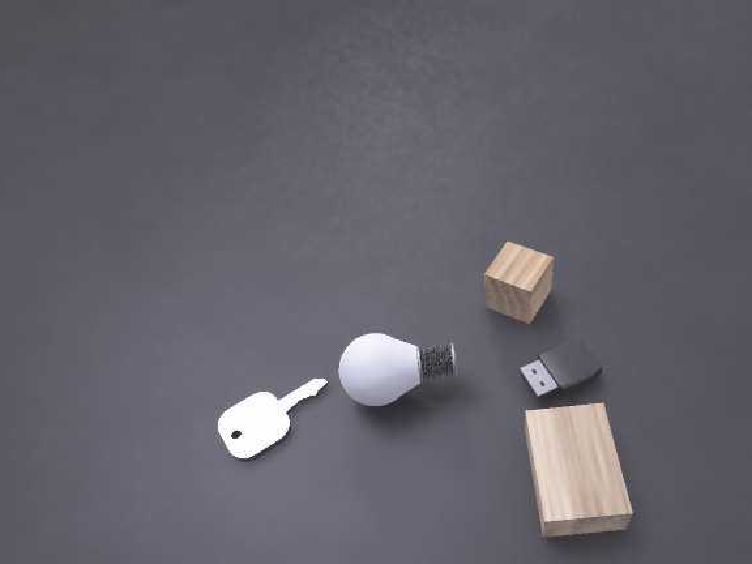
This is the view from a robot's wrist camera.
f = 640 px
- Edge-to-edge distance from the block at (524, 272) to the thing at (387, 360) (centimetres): 3.3 centimetres
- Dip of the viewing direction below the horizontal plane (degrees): 47 deg
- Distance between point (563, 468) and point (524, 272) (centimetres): 8.2 centimetres
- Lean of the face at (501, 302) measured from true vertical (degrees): 0 deg
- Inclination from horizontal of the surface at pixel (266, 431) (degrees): 0 deg
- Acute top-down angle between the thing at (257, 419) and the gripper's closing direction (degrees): 35 deg
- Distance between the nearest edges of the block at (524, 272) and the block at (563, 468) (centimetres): 4.9 centimetres
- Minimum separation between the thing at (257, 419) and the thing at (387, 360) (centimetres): 1.1 centimetres
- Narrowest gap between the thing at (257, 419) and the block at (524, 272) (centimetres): 7.4 centimetres
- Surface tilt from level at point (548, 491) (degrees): 0 deg
